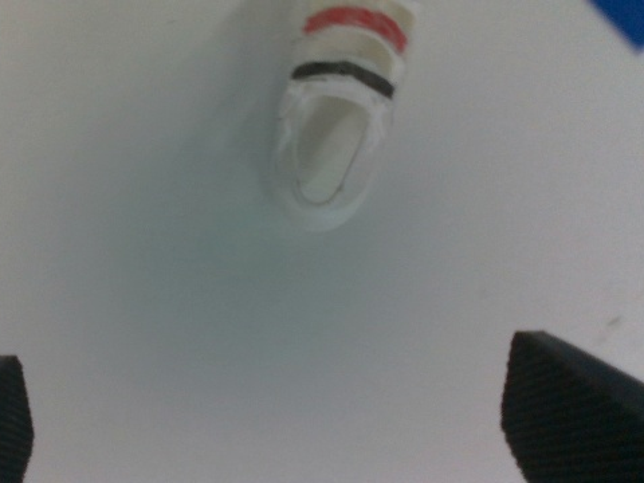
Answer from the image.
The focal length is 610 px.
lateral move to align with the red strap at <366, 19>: 4.4cm to the right
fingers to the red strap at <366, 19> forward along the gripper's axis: 13.9cm
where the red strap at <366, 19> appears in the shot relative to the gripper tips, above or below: above
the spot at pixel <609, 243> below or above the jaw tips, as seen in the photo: above
